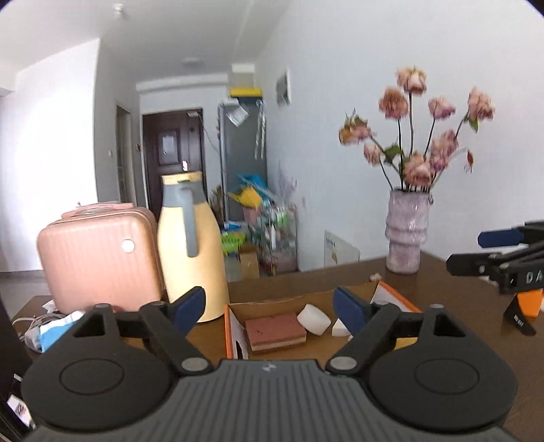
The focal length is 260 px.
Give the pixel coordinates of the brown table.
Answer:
[459,306]

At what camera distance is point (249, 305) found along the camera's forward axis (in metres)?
0.466

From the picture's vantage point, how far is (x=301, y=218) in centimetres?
216.1

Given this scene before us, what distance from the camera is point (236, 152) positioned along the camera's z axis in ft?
9.935

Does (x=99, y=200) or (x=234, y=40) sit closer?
(x=99, y=200)

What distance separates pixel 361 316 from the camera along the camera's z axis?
0.104m

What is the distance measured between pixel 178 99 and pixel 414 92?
470.8 cm

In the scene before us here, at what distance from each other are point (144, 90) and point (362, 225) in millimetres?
4454

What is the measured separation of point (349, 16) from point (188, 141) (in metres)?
3.994

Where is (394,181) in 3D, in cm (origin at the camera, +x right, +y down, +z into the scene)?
(54.5, -19.9, 101.1)

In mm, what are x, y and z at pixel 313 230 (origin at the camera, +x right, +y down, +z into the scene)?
(328, 24, 1944)

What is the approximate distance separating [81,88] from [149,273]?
276.1cm

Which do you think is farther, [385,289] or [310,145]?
[310,145]

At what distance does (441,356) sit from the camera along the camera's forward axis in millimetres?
48

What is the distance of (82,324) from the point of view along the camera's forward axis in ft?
0.220

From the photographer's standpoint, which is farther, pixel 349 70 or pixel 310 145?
pixel 310 145

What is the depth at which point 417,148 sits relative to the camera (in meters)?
0.817

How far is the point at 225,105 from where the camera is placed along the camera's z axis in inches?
111.26
